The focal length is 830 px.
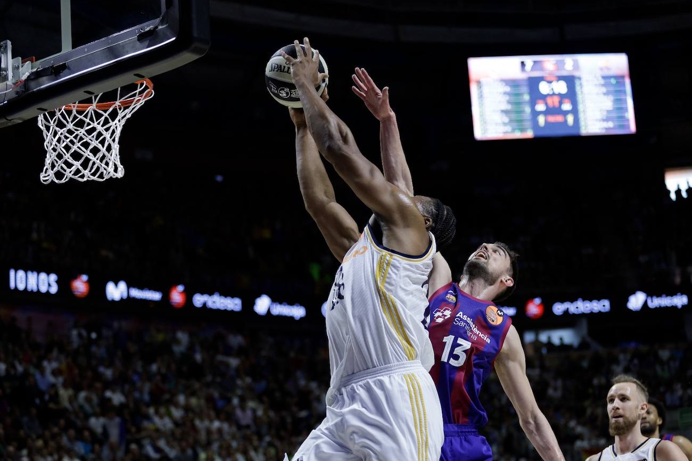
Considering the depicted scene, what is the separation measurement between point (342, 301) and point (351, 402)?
41 centimetres

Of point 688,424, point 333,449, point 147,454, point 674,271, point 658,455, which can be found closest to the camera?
point 333,449

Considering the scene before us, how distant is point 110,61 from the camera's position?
4382 mm

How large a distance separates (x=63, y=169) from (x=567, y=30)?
15.8 m

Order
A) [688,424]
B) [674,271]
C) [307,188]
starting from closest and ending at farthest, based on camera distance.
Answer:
[307,188] < [688,424] < [674,271]

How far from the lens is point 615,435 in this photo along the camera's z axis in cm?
586

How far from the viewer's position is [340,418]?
3.24 meters

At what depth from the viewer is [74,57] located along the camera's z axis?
461cm

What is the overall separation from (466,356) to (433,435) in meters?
1.09

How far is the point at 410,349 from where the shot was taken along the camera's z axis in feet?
11.0

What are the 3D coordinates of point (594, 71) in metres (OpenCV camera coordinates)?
(5.27, -3.37, 17.67)

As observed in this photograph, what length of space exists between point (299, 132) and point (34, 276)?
457 inches

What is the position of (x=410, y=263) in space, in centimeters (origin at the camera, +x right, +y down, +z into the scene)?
(26, 13, 338)

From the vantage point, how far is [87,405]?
41.2 feet

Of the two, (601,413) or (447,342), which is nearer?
(447,342)

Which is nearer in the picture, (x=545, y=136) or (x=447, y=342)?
(x=447, y=342)

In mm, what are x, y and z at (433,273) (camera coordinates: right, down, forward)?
(484, 240, 4606)

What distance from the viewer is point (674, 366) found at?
58.2 ft

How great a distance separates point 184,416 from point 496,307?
986 centimetres

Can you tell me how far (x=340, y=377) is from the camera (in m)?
3.38

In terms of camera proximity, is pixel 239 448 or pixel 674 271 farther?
pixel 674 271

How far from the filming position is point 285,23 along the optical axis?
17817mm

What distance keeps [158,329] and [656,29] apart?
1309 centimetres
